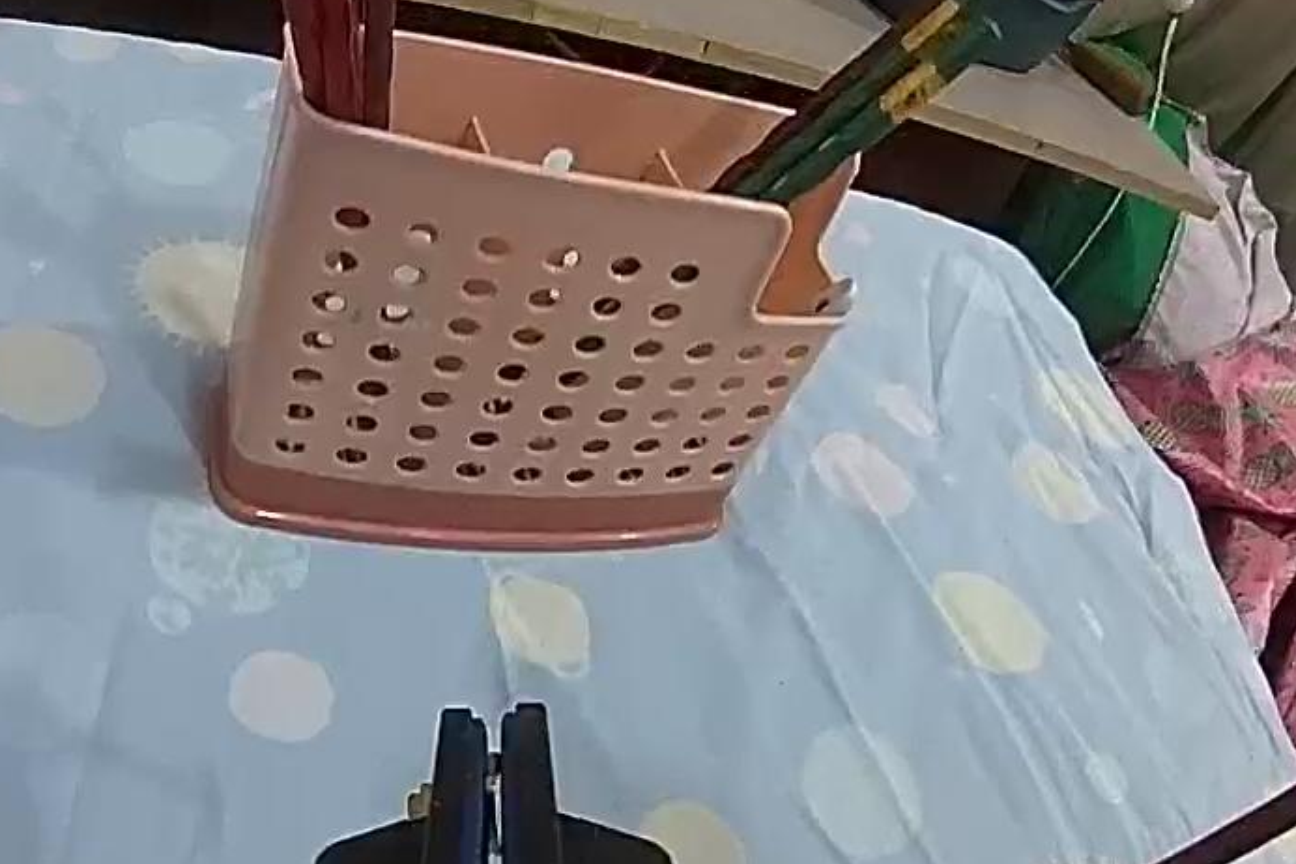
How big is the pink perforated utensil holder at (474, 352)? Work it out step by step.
Actual span ≈ 15.9 cm
Opposite edges: (493, 549), (582, 63)
Span in pixels = √((582 − 493)² + (549 − 63)²) = 494 px
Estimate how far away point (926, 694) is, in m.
0.386
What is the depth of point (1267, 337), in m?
0.938
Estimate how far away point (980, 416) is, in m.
0.526
